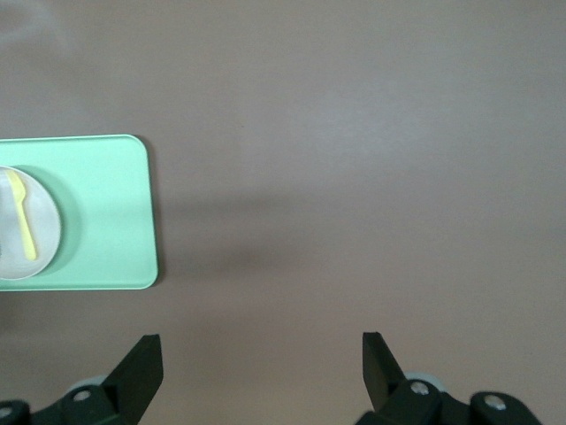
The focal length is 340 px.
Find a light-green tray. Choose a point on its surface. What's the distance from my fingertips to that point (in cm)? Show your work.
Where the fingertips would meet: pixel (262, 338), depth ≈ 16.4 cm
Light-green tray: pixel (95, 176), depth ≈ 57.8 cm
Forward = object depth - fingertip depth = 57.8 - 16.4 = 41.4 cm
Right of the fingertips ≈ -31.2 cm
Down from the fingertips ≈ -12.3 cm
Straight-line distance = sqrt(forward^2 + right^2 + down^2) = sqrt(41.4^2 + (-31.2)^2 + (-12.3)^2) = 53.3 cm
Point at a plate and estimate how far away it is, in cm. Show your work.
Position in the image: (40, 208)
Edges: (30, 176), (30, 276)
Span in the image = 276 - 176 = 100 px
True span ≈ 17.7 cm
Distance from the camera = focal length * true span / span in the image = 340 * 17.7 / 100 = 60.2 cm
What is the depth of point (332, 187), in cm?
56.1
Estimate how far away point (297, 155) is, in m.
0.56
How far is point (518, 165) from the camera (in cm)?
53.9
